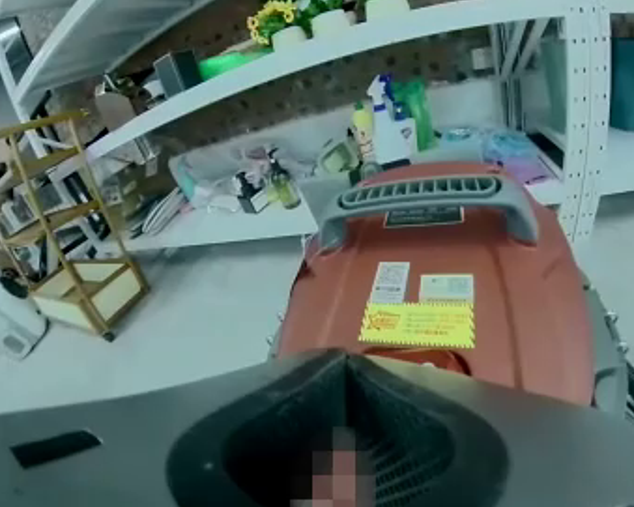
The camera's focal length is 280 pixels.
What's the range from the camera to the yellow label @ column 417, row 326 (mm)? Answer: Around 150 mm
Range to the grey handle @ column 429, row 195 (mm)? Answer: Around 158 mm
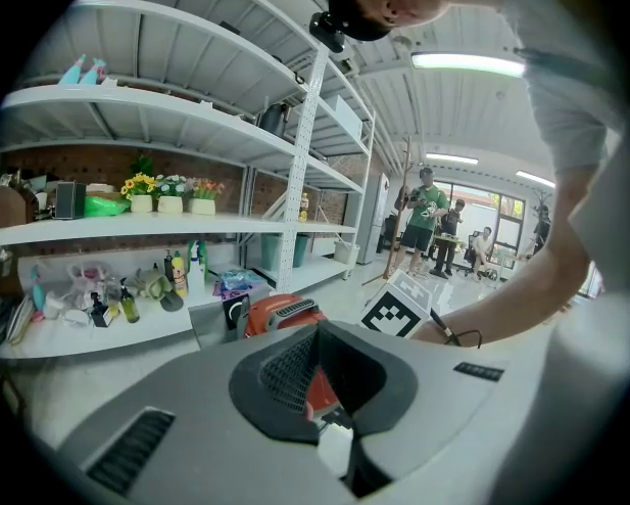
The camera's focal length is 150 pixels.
What's the range from the camera to the vacuum @ column 279, row 314 (mm)? Answer: Around 314 mm
Range to point column 190, row 246 (mm)? Answer: Around 824 mm
